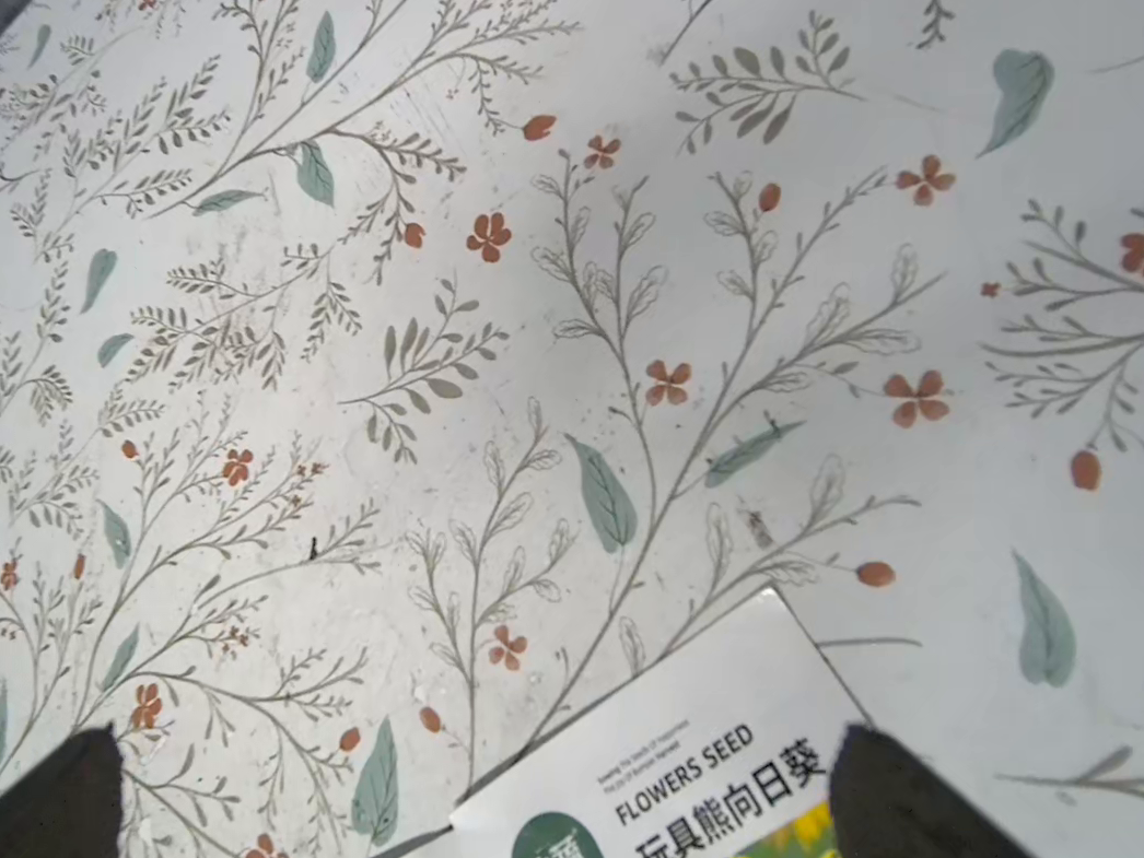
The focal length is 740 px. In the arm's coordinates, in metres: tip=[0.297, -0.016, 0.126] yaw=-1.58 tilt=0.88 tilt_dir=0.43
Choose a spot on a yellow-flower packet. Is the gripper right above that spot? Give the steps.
Yellow-flower packet: pixel (696, 846)
Where the gripper would land: (690, 690)
Error right in the image ≈ -0.002 m
Error up in the image ≈ -0.035 m
Image right, in the arm's axes = (cos(yaw), sin(yaw)) = (cos(-1.58), sin(-1.58)) = (-0.009, -1.000)
Image up, in the arm's axes = (-sin(yaw), cos(yaw)) = (1.000, -0.009)
Move = error right · image right + error up · image up = -0.002 · (-0.009, -1.000) + (-0.035) · (1.000, -0.009) = (-0.035, 0.002) m
Target = tip + move = (0.297, -0.016) + (-0.035, 0.002) = (0.262, -0.014) m
Length of the move = √((-0.035)² + 0.002²) = 0.035 m
Lined up (within 0.02 m)? 0.035 ≥ 0.02, so no
